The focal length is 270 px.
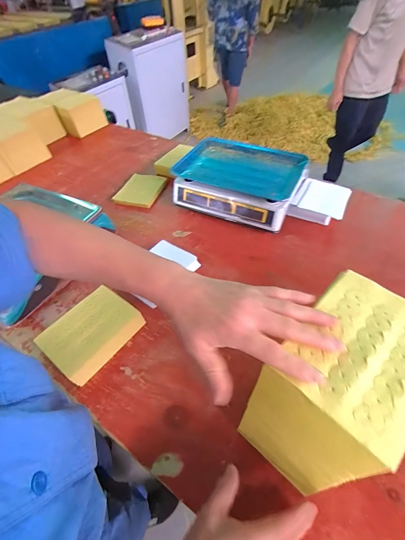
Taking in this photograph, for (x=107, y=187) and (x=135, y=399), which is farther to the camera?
(x=107, y=187)

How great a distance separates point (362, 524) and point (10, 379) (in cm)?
45.0

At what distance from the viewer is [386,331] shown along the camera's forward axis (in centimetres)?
26.1

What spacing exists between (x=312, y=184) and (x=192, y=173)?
0.356 metres

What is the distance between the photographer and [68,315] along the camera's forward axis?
1.667 feet

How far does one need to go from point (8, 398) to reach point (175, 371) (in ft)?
0.971

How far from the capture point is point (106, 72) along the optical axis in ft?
6.287

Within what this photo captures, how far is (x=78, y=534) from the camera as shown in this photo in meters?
0.219

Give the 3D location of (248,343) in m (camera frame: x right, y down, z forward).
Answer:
(0.042, 0.067, 0.242)

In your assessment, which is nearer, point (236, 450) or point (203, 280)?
point (203, 280)

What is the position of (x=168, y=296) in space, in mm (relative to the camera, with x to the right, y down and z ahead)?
(-35, 28, 278)

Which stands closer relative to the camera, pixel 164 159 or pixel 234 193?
pixel 234 193

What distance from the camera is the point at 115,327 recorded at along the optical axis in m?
0.490

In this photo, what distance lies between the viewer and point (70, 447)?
25.0cm

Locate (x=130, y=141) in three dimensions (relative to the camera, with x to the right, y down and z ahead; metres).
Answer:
(-0.281, -0.505, 1.069)

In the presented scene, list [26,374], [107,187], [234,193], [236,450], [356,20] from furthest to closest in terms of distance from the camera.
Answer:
[356,20], [107,187], [234,193], [236,450], [26,374]

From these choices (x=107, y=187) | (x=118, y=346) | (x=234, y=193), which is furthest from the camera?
(x=107, y=187)

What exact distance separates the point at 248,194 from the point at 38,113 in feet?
2.956

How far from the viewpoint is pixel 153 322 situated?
0.549m

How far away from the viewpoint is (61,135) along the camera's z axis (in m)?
1.089

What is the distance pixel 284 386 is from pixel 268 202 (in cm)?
50.8

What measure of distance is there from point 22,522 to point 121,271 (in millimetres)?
215

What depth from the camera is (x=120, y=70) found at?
6.676ft
